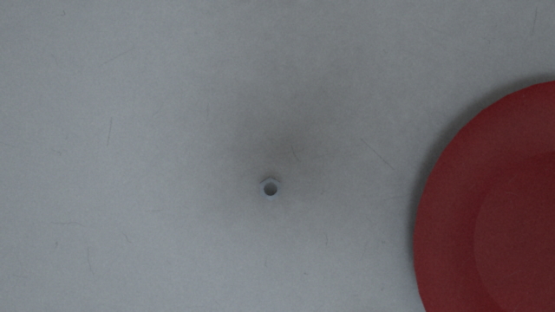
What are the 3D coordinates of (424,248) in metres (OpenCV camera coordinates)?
(0.089, 0.056, 0.238)

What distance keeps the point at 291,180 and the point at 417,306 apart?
0.116 m

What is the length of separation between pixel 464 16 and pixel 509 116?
0.070m

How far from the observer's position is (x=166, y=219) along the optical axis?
0.244 m

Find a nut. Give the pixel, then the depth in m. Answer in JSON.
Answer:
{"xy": [275, 193], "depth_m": 0.240}

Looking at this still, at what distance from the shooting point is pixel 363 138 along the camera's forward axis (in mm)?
249

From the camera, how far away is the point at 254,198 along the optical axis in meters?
0.247

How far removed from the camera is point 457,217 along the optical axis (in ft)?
0.796

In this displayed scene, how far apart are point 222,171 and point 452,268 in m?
0.155

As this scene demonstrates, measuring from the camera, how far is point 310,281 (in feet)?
0.818

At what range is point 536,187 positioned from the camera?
251 mm

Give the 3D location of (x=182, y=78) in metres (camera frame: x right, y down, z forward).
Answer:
(-0.059, -0.048, 0.243)

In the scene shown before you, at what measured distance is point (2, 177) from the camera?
0.239 metres

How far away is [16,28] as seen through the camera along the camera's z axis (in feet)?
0.779

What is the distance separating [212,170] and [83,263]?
9.8 cm
